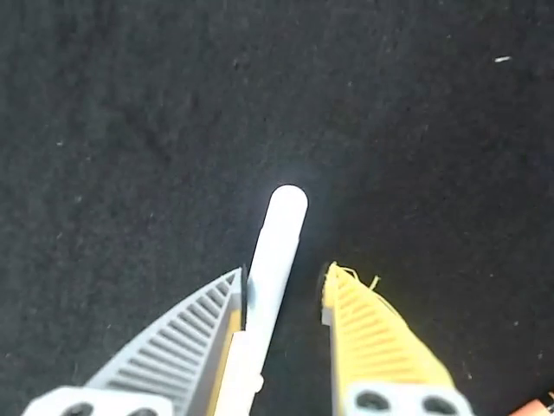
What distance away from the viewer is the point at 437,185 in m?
0.125

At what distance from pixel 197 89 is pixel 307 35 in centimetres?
3.5

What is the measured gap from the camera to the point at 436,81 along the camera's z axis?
117 mm

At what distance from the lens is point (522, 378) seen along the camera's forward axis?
0.144m

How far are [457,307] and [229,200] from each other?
3.36 inches

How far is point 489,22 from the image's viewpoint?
0.113 meters

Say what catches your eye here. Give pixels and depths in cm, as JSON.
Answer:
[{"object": "white pen", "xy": [281, 235], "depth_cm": 12.3}]

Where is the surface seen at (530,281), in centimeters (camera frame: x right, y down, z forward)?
(8.9, 2.6, 13.3)

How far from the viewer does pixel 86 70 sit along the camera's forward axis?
11.2cm

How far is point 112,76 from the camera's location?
0.369 ft

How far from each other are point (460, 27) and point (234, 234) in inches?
3.55

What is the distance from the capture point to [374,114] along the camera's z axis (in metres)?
0.118

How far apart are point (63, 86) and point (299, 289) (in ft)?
0.310

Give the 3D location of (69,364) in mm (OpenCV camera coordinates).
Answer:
(-68, 55, 136)

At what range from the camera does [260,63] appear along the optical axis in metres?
0.114
